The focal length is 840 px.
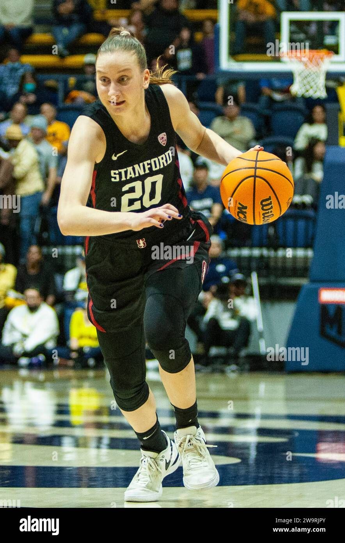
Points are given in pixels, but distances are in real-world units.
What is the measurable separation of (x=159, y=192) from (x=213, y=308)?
7.02 m

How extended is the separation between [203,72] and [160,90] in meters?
11.1

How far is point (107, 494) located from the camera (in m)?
4.14

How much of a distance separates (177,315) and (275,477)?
1.24 metres

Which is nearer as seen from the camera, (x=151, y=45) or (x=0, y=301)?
(x=0, y=301)

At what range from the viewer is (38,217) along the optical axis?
41.1 feet

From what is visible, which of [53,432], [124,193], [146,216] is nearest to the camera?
[146,216]

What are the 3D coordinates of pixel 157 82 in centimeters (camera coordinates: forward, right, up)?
(424, -8, 96)

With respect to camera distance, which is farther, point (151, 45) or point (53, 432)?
point (151, 45)

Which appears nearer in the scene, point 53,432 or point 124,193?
point 124,193

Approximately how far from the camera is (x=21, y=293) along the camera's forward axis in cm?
1181

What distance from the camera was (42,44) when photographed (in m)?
17.0

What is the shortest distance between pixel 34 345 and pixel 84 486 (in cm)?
719

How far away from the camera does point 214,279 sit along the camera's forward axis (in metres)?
11.3

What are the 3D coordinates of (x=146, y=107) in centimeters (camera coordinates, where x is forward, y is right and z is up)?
(407, -13, 80)

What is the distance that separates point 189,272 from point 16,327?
7.70 m

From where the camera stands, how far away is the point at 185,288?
157 inches

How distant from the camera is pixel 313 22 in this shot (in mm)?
10664

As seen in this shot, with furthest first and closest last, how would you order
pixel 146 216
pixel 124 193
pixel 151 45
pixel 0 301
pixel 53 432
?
1. pixel 151 45
2. pixel 0 301
3. pixel 53 432
4. pixel 124 193
5. pixel 146 216

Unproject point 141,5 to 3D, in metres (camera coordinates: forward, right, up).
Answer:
(15.75, -0.58, 5.01)

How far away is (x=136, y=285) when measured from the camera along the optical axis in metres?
4.02

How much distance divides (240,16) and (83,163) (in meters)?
8.22

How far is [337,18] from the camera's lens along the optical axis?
415 inches
